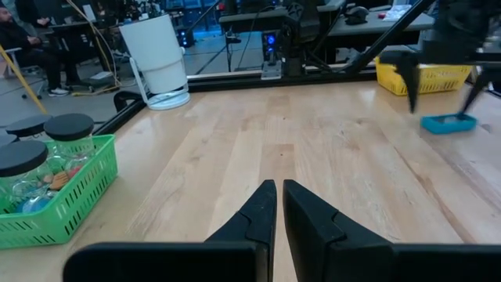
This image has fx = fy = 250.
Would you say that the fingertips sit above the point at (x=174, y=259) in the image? yes
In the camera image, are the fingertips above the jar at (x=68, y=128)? no
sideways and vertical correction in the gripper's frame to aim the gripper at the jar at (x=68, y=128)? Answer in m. left 0.210 metres; down 0.022 metres
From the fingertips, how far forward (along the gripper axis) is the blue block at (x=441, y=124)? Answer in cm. around 25.9 centimetres
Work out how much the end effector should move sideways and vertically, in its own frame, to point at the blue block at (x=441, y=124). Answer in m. right 0.265 metres; down 0.044 metres
